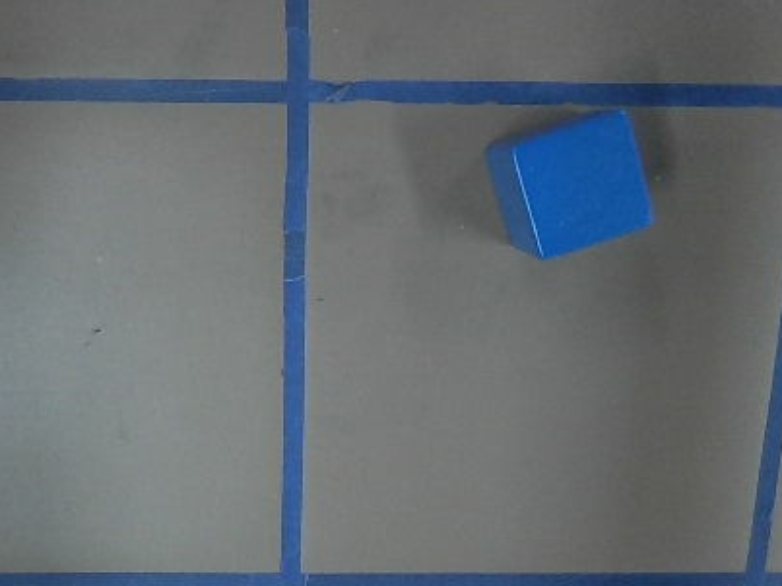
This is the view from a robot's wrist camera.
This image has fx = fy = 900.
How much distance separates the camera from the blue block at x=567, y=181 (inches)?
About 14.4 in

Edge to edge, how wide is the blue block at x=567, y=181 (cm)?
About 6.4 cm

